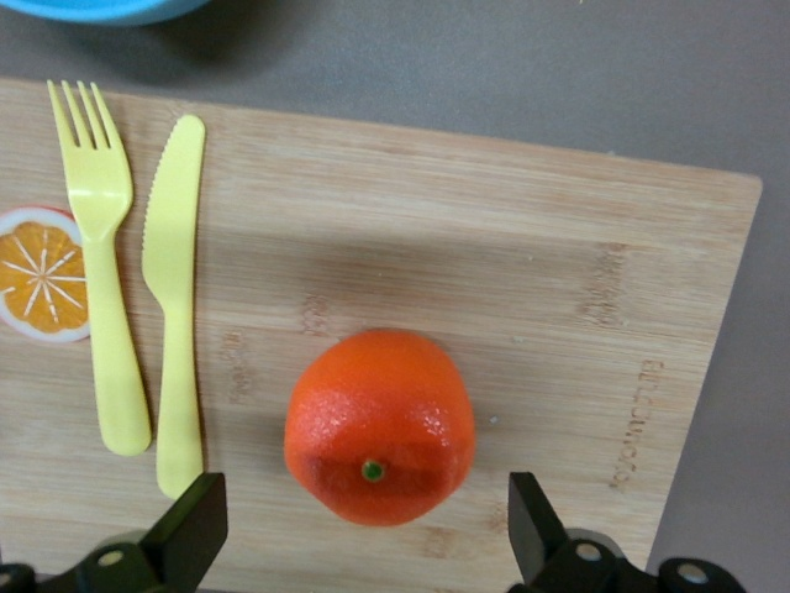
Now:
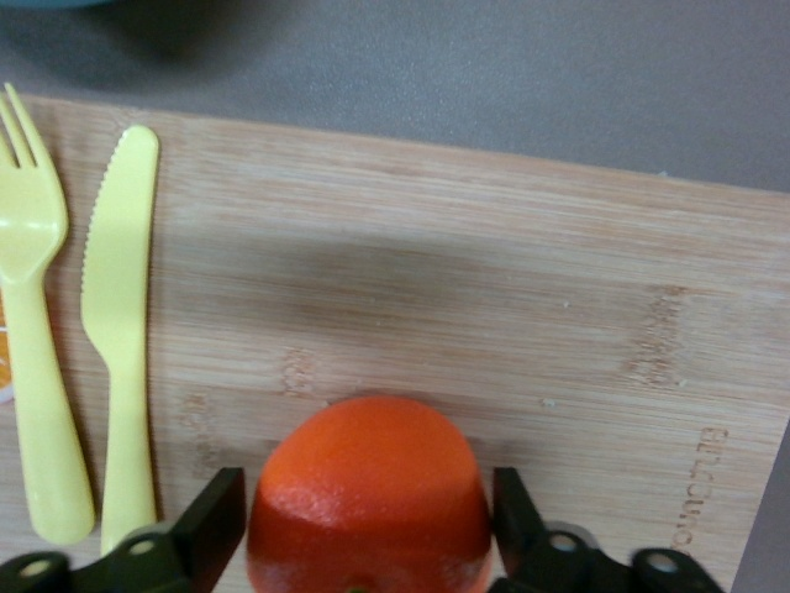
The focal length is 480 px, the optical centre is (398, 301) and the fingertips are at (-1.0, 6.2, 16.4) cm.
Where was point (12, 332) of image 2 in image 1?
[90, 282]
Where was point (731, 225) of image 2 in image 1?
[662, 194]
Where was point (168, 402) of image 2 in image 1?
[210, 339]
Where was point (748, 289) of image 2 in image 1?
[677, 246]
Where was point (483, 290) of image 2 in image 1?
[463, 247]
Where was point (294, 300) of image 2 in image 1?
[312, 256]
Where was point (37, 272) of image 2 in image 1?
[110, 233]
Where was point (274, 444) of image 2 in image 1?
[296, 374]
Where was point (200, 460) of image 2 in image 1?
[235, 388]
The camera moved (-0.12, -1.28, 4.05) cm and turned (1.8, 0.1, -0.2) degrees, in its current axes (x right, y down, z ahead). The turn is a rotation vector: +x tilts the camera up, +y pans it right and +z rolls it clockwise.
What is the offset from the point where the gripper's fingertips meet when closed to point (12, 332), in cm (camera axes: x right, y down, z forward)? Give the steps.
Same point in image 1: (90, 282)
Lens distortion: small
With the camera's turn undone = (90, 282) rotated by (-1.8, -0.1, 0.2) degrees = (89, 296)
Parallax in x = 89 - 12 = 77 px
Pixels from centre = 89 - 398 = -309 px
Depth = (focal length * move right - pixels from centre * move ahead) / parallax = (480 * (-0.12) - (-309) * 4.05) / 77 = (-57.6 - (-1251.45)) / 77 = 1193.85 / 77 = 15.5 cm
Right of the camera = (x - centre x) * depth / focal length = (12 - 398) * 15.5 / 480 = -12.5 cm
Down from the camera = (y - centre y) * depth / focal length = (332 - 301) * 15.5 / 480 = 1.0 cm
From the fingertips = (right, down, depth) - fingertips = (-12.5, 1.0, 15.5) - (-1.0, 6.2, 16.4) = (-11.5, -5.2, -0.9) cm
Between the fingers? no
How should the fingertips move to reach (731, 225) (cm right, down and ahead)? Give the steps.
Same point in image 1: (662, 194)
Lens distortion: small
With the camera's turn undone = (662, 194) rotated by (-1.8, -0.1, 0.2) degrees = (660, 211)
Parallax in x = 660 - 731 = -71 px
Pixels from centre = 660 - 398 = 262 px
Depth = (focal length * move right - pixels from centre * move ahead) / parallax = (480 * (-0.12) - 262 * 4.05) / (-71) = (-57.6 - 1061.1) / (-71) = -1118.7 / (-71) = 15.8 cm
Right of the camera = (x - centre x) * depth / focal length = (731 - 398) * 15.8 / 480 = 11.0 cm
Down from the camera = (y - centre y) * depth / focal length = (225 - 301) * 15.8 / 480 = -2.5 cm
From the fingertips = (right, down, depth) - fingertips = (11.0, -2.5, 15.8) - (-1.0, 6.2, 16.4) = (12.0, -8.7, -0.6) cm
Between the fingers? no
